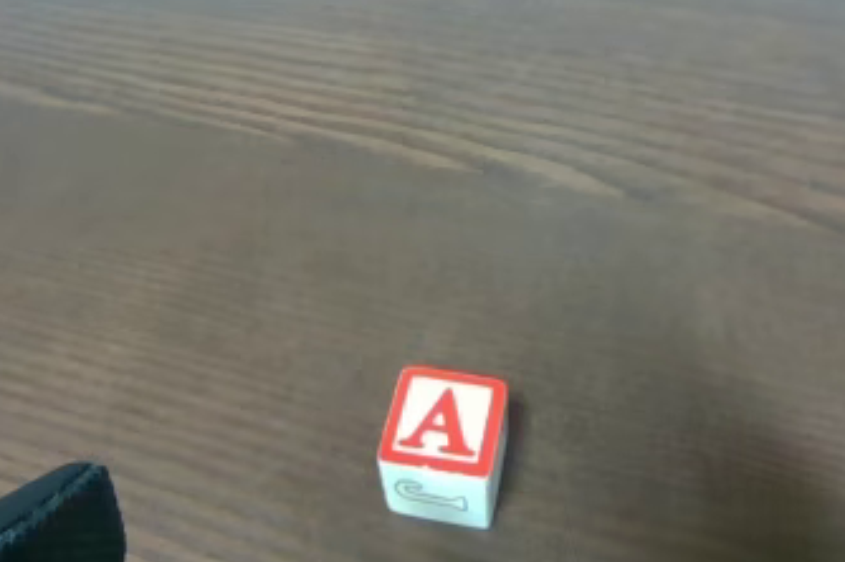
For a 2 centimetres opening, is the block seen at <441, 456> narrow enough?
No.
